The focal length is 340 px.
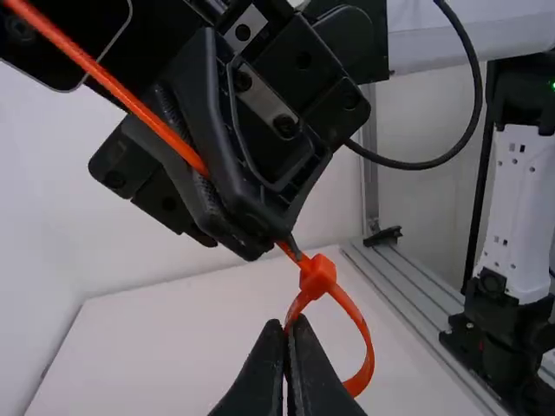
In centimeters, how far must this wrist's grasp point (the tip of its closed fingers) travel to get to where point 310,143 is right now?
6.8

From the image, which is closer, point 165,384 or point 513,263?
point 513,263

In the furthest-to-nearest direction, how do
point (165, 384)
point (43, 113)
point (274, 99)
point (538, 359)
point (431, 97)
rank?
point (431, 97) → point (43, 113) → point (165, 384) → point (538, 359) → point (274, 99)

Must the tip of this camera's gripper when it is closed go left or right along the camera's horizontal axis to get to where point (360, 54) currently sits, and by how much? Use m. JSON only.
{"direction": "right", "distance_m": 0.046}

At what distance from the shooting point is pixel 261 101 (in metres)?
0.123

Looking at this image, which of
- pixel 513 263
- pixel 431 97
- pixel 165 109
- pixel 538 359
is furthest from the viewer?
pixel 431 97

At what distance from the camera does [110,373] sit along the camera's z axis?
1.986ft

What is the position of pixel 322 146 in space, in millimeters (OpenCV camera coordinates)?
(15, -26, 135)

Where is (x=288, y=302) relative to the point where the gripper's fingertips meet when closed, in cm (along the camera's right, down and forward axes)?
(0.7, 16.6, 64.5)

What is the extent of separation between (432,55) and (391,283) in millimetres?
549

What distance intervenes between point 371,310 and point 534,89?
484mm

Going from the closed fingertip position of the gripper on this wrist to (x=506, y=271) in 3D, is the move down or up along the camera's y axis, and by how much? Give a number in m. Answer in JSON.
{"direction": "down", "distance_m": 0.034}

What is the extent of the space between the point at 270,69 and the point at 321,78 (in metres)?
0.022

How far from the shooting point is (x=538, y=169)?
332 millimetres

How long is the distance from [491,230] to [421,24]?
0.261 metres

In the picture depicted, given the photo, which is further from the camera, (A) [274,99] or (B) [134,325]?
(B) [134,325]

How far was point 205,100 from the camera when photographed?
0.302 ft

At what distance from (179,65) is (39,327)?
76.5 cm

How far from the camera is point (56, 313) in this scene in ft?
2.404

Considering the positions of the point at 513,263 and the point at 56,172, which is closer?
the point at 513,263

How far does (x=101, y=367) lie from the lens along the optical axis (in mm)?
622

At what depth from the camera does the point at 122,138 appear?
12.9 cm

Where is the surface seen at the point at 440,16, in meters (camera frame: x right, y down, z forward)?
(0.113, -0.142, 0.243)

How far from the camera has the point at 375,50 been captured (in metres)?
0.224

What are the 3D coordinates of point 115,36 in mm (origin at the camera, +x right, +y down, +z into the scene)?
(-62, -64, 123)

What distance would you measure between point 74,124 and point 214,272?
478mm

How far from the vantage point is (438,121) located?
0.912 m
